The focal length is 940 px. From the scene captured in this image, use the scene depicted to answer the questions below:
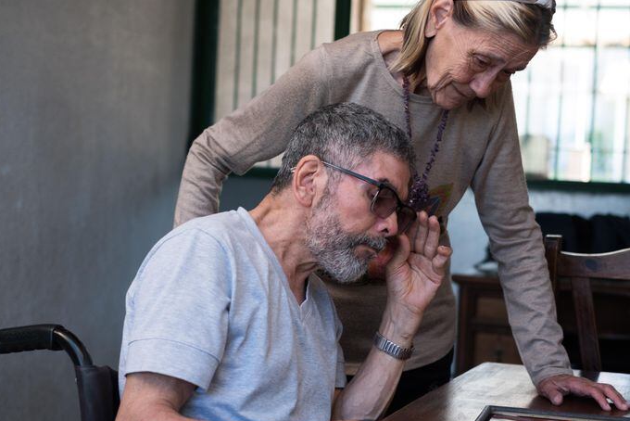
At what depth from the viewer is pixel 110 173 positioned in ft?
13.0

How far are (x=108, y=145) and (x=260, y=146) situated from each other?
2.26 m

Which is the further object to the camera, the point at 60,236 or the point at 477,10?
the point at 60,236

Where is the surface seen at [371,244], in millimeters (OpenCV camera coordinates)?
(93, 56, 1563)

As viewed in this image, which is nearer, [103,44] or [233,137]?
[233,137]

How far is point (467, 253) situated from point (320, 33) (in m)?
1.32

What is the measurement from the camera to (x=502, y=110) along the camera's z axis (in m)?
1.92

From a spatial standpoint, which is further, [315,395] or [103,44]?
[103,44]

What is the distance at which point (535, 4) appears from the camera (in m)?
1.62

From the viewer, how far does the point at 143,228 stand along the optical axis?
429 cm

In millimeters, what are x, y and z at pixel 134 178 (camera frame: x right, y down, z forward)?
(-802, -142, 4204)

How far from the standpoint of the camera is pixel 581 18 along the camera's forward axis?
4.44 metres

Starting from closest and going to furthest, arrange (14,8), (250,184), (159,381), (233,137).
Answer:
(159,381) → (233,137) → (14,8) → (250,184)

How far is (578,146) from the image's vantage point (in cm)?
442

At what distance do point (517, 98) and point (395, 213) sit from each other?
310cm

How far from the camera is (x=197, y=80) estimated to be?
4.81 m

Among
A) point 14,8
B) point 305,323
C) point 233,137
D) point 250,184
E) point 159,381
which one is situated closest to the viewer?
point 159,381

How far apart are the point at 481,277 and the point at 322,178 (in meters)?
2.32

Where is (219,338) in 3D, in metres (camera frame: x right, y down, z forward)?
(-0.13, 0.18, 1.29)

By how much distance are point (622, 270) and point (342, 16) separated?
112 inches

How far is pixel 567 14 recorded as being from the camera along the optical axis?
446 cm

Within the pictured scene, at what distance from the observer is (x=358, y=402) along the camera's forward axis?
1663 millimetres

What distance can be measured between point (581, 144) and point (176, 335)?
11.5 feet
